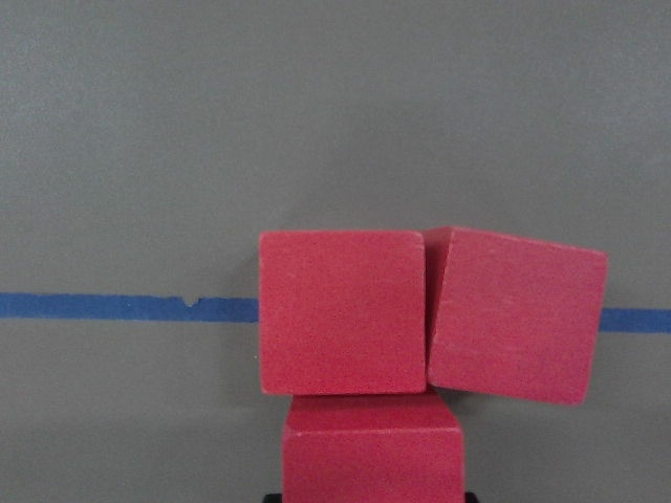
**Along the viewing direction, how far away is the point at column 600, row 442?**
20.6 cm

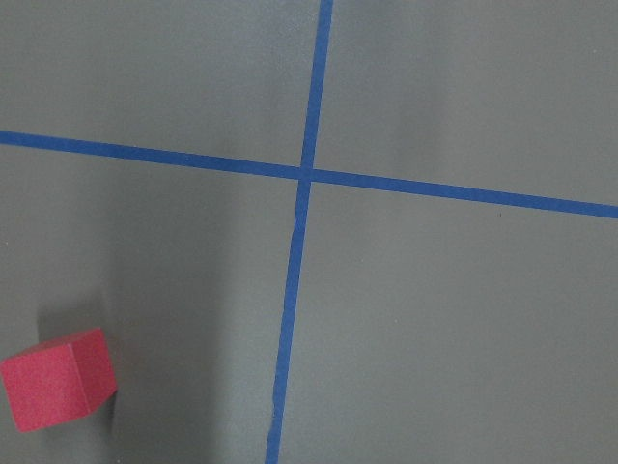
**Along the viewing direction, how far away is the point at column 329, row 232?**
36.2 cm

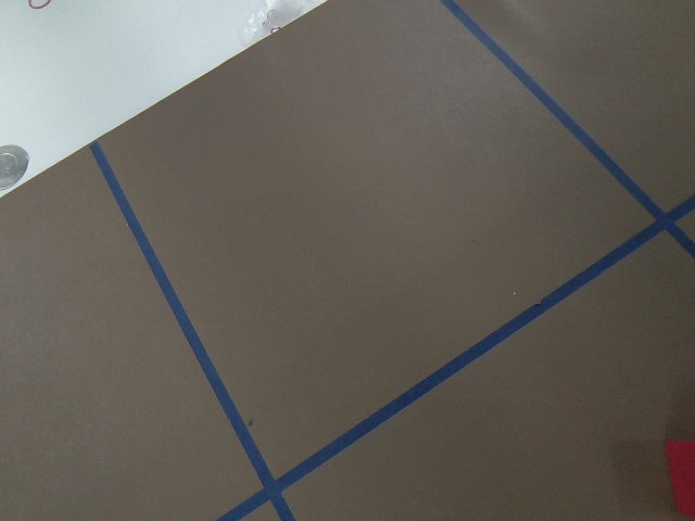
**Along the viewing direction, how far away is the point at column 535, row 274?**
43.8 cm

